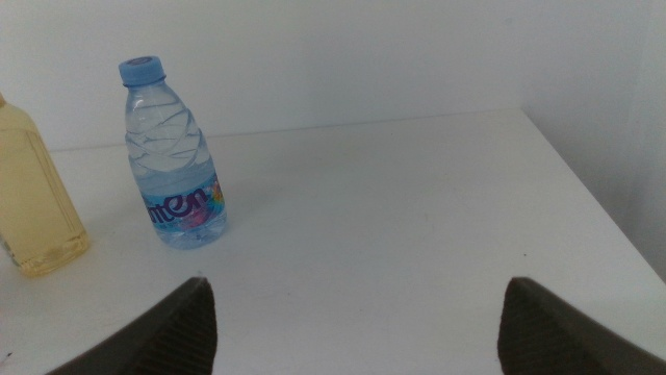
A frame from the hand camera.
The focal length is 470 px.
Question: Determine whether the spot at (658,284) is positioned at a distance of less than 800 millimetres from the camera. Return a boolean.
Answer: True

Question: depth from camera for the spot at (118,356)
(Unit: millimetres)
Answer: Around 80 millimetres.

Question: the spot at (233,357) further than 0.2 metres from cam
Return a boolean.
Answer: True

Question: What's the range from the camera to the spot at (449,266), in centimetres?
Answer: Around 36.8 centimetres.

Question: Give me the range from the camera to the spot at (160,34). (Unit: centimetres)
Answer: Around 57.5 centimetres.

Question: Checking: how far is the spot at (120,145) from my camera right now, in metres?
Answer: Around 0.657 metres.

